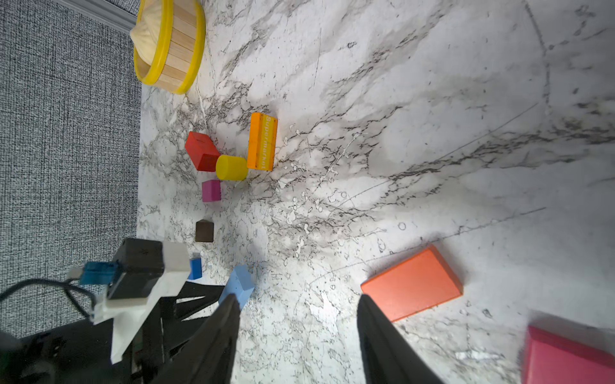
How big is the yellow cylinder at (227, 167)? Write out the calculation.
Real span ≈ 4.0 cm
Opposite edges: (215, 167), (247, 169)
Span in pixels = √((247 - 215)² + (169 - 167)²) = 32 px
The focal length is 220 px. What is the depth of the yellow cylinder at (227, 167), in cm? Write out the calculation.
Distance = focal length · real span / span in pixels = 220 · 4.0 / 32 = 27.5 cm
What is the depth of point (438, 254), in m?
0.14
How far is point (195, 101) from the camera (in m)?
0.39
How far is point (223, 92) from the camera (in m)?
0.33
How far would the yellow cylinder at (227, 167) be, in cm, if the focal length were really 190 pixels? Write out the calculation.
Distance = focal length · real span / span in pixels = 190 · 4.0 / 32 = 23.8 cm
